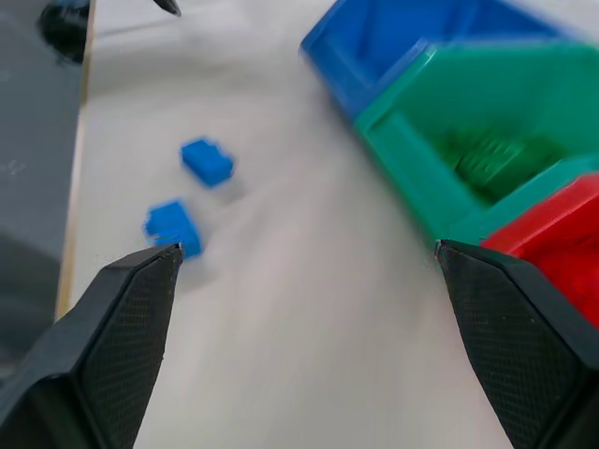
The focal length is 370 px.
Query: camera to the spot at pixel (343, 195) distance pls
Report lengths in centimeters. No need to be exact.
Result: Close to 25 cm.
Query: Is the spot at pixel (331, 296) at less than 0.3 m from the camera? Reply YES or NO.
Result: YES
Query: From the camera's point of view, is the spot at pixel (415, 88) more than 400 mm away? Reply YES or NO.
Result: NO
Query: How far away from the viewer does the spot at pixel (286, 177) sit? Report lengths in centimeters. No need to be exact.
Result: Roughly 26 cm.
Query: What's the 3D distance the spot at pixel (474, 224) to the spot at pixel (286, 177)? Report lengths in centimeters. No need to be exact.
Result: I get 12 cm.
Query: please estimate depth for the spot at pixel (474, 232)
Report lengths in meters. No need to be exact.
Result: Maybe 0.18 m.
